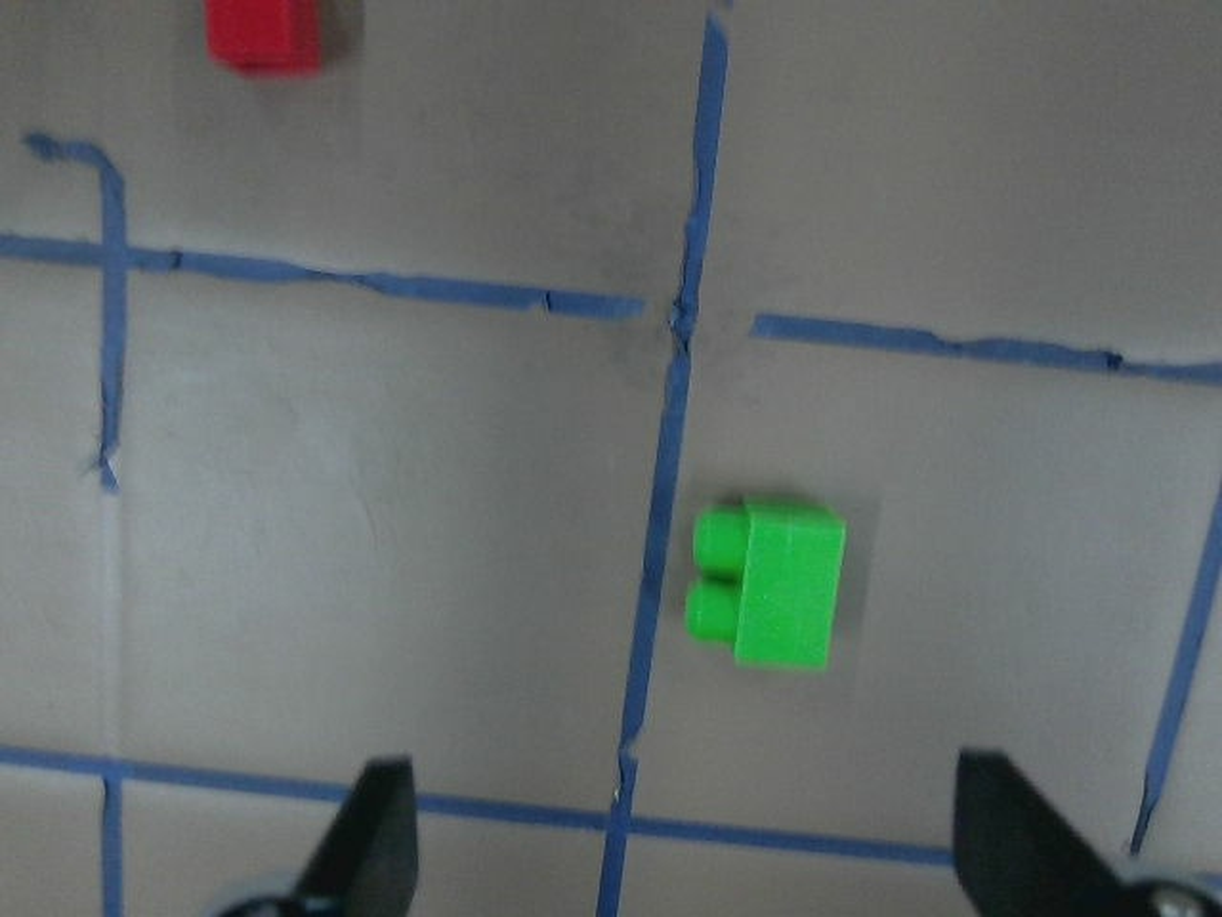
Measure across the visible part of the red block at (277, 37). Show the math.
Real size ≈ 3.8 cm
Endpoints: (209, 37), (317, 37)
Size in pixels = 317 − 209 = 108 px
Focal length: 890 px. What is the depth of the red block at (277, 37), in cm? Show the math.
Depth = focal length × real size ÷ size in pixels = 890 × 3.8 ÷ 108 = 31.3 cm
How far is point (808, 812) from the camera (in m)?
0.420
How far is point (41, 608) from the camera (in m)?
0.408
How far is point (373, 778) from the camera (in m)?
0.138
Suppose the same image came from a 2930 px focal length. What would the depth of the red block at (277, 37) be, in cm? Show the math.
Depth = focal length × real size ÷ size in pixels = 2930 × 3.8 ÷ 108 = 103.1 cm
